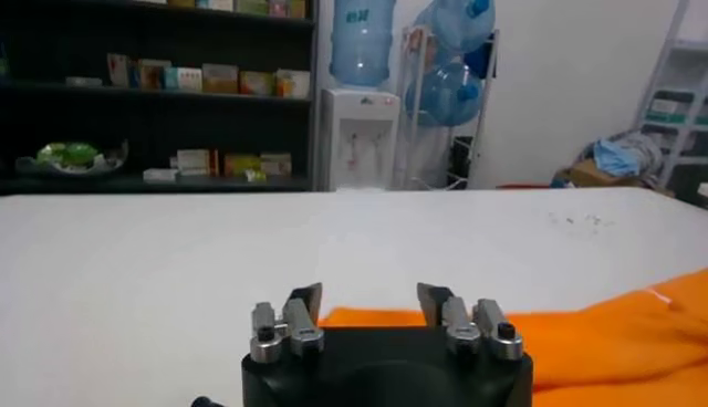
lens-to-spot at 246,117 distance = 6 feet
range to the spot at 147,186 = 5 feet
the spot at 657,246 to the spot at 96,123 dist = 7 feet
